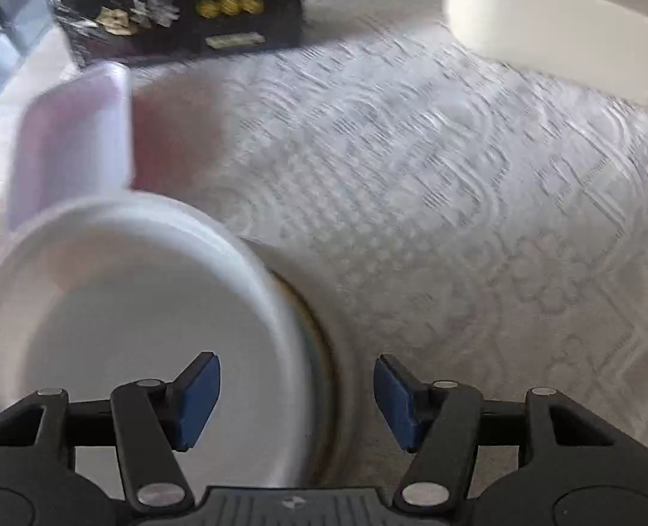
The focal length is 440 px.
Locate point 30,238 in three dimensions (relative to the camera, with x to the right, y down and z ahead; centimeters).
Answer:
(-10.3, -0.8, 13.4)

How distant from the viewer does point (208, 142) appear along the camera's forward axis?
0.331m

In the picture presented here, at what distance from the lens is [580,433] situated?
7.1 cm

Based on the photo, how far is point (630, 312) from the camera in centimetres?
25.1

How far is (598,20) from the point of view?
10.38 inches

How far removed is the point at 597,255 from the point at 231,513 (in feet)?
0.980

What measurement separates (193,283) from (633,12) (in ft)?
1.171

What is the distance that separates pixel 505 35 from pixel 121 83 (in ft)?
1.062

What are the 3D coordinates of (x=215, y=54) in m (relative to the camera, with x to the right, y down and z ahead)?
(-0.096, -0.188, 0.365)

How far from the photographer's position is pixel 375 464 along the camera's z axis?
228mm

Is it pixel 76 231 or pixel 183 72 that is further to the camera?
pixel 183 72

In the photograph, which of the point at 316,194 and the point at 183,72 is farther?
the point at 183,72

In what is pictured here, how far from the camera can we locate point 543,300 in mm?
261

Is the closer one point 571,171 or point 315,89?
point 571,171

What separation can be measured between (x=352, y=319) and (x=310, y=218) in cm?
7.5

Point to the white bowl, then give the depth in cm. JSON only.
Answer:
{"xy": [132, 326], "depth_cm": 14.8}

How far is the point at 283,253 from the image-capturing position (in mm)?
286

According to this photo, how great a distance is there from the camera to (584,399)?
0.232 m
